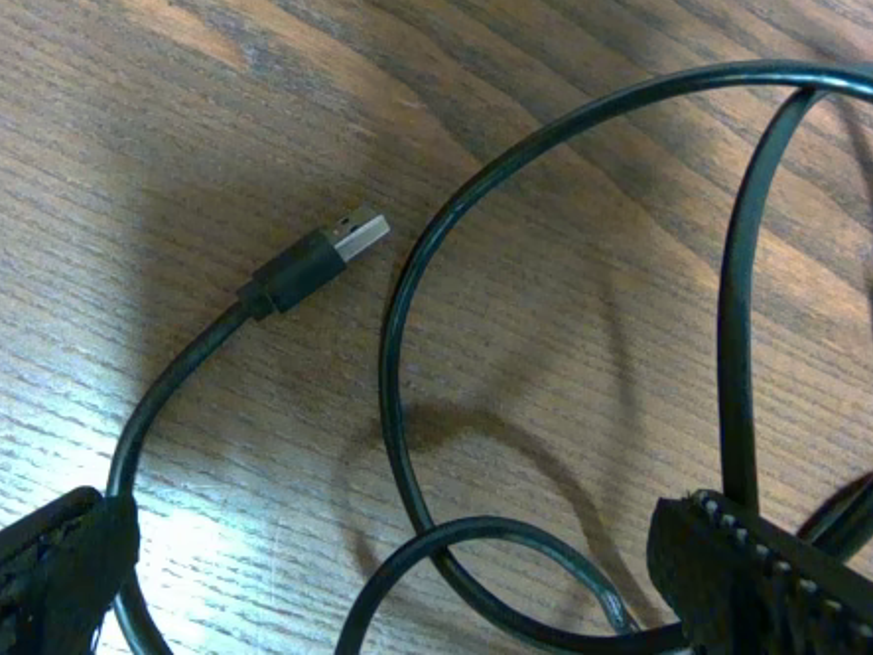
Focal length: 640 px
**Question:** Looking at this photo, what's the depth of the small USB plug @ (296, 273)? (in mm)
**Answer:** about 142 millimetres

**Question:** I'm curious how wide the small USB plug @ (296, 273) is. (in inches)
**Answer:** about 0.4 inches

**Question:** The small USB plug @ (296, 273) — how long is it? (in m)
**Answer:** about 0.037 metres

